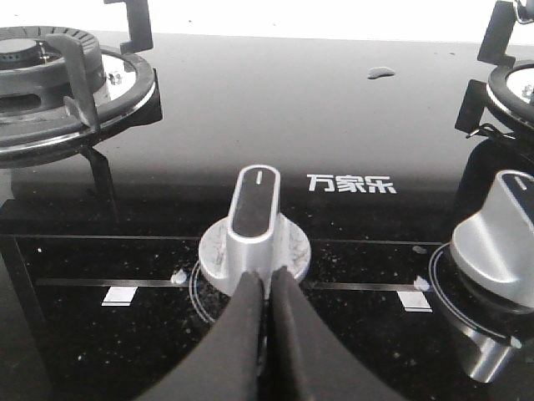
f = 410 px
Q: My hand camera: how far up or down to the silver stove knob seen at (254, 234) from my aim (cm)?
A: 1.1 up
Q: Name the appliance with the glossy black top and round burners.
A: A gas stove.
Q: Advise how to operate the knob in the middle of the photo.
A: Grip its sides and twist it.
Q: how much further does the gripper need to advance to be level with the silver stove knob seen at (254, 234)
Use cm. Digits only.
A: 1.9
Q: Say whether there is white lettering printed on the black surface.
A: Yes, there is.
